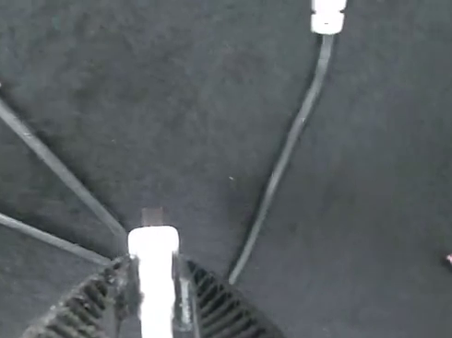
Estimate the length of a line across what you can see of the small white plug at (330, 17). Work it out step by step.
Actual size ~ 1.1 cm
Edge pixels: (312, 17), (343, 17)
Apparent size = 343 - 312 = 31 px
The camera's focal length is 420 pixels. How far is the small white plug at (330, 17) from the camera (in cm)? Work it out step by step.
Depth = focal length * actual size / apparent size = 420 * 1.1 / 31 = 14.9 cm
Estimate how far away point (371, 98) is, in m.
0.164
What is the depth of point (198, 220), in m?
0.178
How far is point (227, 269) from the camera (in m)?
0.185
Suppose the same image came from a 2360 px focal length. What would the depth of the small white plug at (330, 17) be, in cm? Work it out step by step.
Depth = focal length * actual size / apparent size = 2360 * 1.1 / 31 = 83.7 cm
